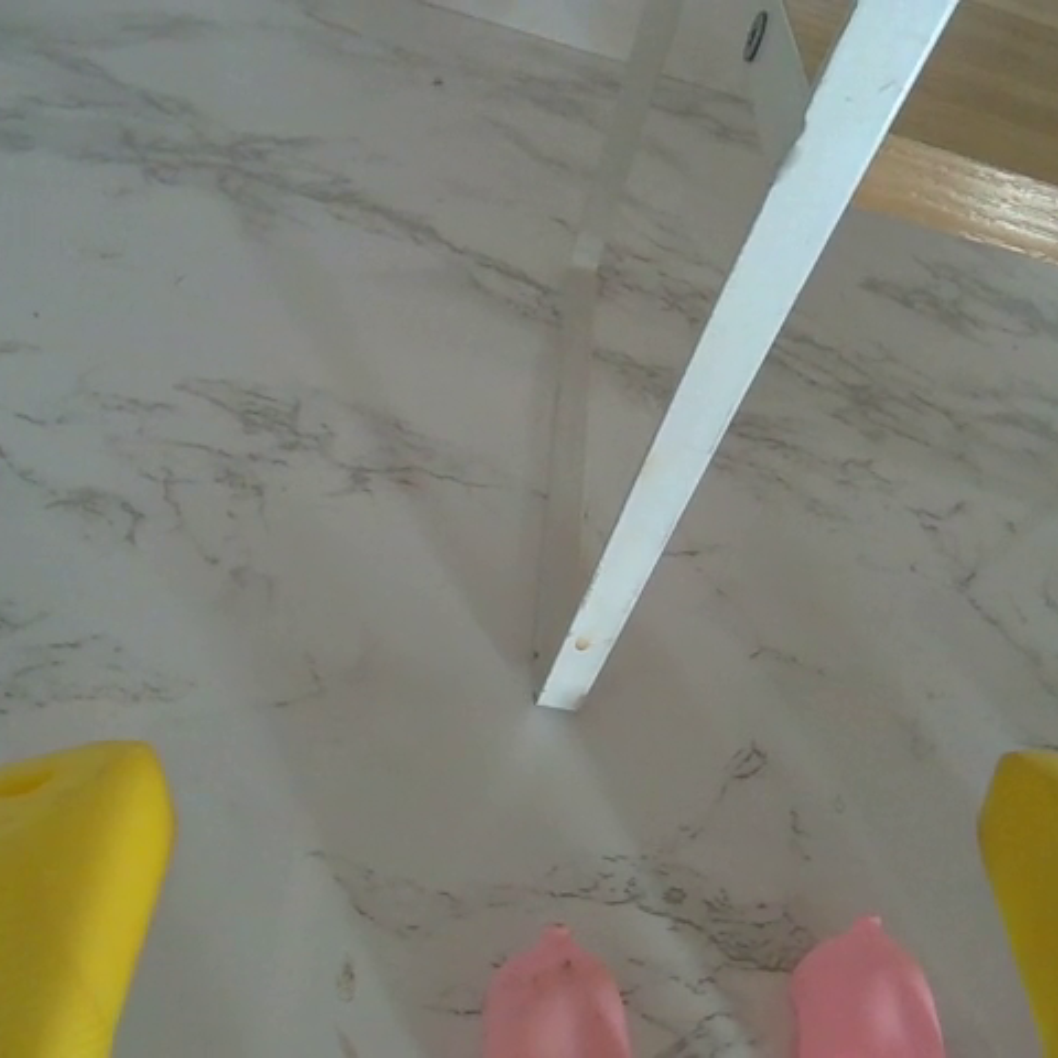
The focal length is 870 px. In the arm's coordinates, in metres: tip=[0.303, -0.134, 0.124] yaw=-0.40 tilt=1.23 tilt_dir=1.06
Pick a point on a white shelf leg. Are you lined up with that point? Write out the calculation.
White shelf leg: pixel (887, 42)
Going straight down, the gripper lands at: (419, 1006)
Error right in the picture ≈ 0.021 m
Error up in the picture ≈ 0.073 m
Picture right, in the arm's axes = (cos(yaw), sin(yaw)) = (cos(-0.40), sin(-0.40)) = (0.921, -0.389)
Picture up, in the arm's axes = (-sin(yaw), cos(yaw)) = (0.389, 0.921)
Move = error right * picture right + error up * picture up = 0.021 * (0.921, -0.389) + 0.073 * (0.389, 0.921) = (0.048, 0.059) m
Goal = tip + move = (0.303, -0.134) + (0.048, 0.059) = (0.351, -0.075) m
Distance to move = sqrt(0.048^2 + 0.059^2) = 0.076 m
Lined up (within 0.02 m)? 0.076 >= 0.02, so no
